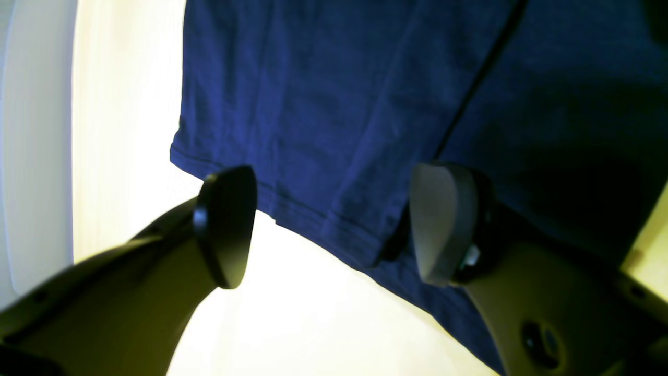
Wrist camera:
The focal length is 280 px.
further back: the point at (600, 244) or the point at (418, 362): point at (418, 362)
distance camera to the T-shirt at (366, 105) (inches): 6.7
the point at (363, 75) camera distance (inches): 6.6
farther from camera (the point at (623, 27) vs the point at (129, 190)): point at (129, 190)
